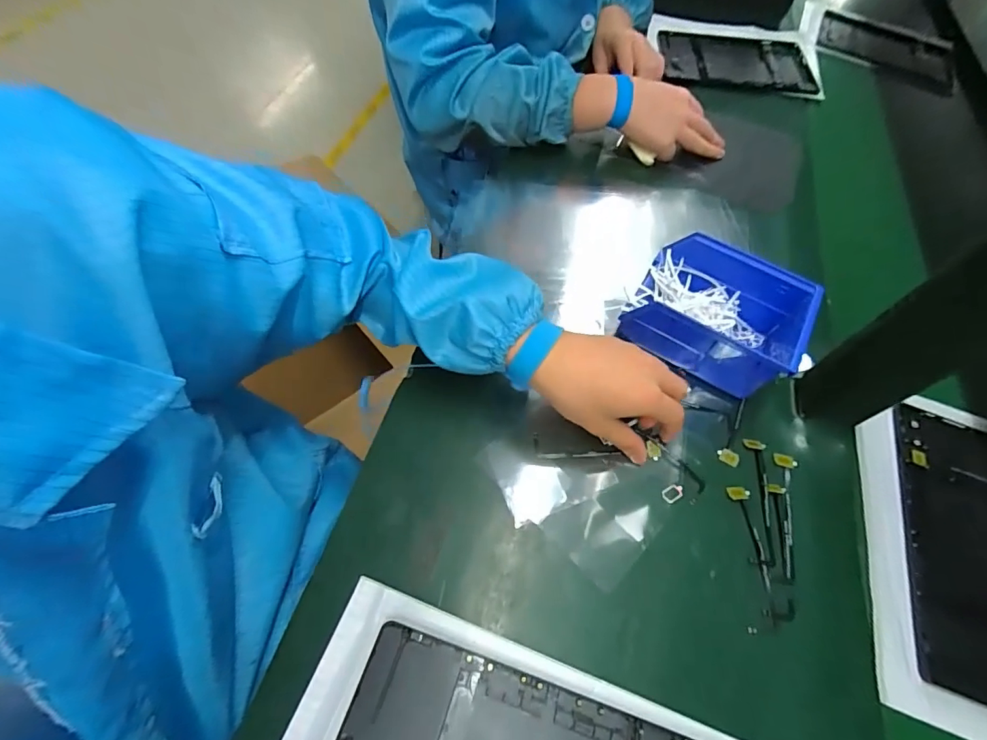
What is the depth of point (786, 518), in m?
0.368
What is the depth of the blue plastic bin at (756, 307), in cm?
42.7
